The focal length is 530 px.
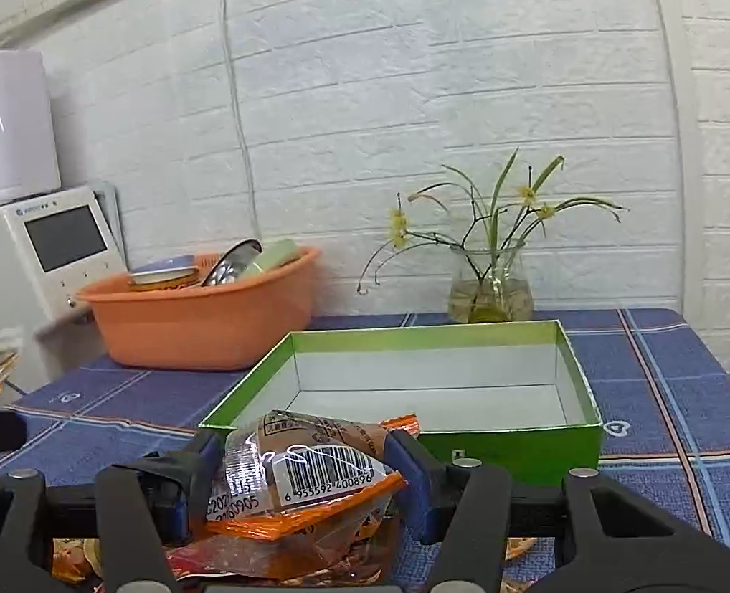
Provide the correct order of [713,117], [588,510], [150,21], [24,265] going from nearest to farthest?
1. [588,510]
2. [713,117]
3. [24,265]
4. [150,21]

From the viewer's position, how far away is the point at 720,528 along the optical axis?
27.1 centimetres

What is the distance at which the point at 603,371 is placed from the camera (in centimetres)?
53.0

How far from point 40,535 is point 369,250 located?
757 millimetres

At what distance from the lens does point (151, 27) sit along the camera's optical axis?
80.7 centimetres

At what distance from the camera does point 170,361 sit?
0.664 m

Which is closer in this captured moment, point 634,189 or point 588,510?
point 588,510

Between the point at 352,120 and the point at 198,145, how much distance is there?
0.274 m

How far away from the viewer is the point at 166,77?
0.828m

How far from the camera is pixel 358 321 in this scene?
2.645 feet

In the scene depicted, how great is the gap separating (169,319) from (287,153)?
1.083ft

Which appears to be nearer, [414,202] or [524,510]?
[524,510]

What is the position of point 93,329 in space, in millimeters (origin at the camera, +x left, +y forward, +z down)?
(494, 890, 59)

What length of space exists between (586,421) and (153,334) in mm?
527

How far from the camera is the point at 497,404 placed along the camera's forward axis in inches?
19.32

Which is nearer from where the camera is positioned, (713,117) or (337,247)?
(713,117)

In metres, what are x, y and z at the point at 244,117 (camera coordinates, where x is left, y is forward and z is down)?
(0.187, 0.809, -0.288)

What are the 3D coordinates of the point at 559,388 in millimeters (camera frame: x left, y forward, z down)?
(-181, 467, 83)

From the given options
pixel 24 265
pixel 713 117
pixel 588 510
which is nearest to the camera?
pixel 588 510

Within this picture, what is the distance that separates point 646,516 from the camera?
0.072 m

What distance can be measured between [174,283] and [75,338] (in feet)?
0.936

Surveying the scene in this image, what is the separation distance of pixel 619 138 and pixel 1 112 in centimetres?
96.7

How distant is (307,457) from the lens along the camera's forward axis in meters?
0.118
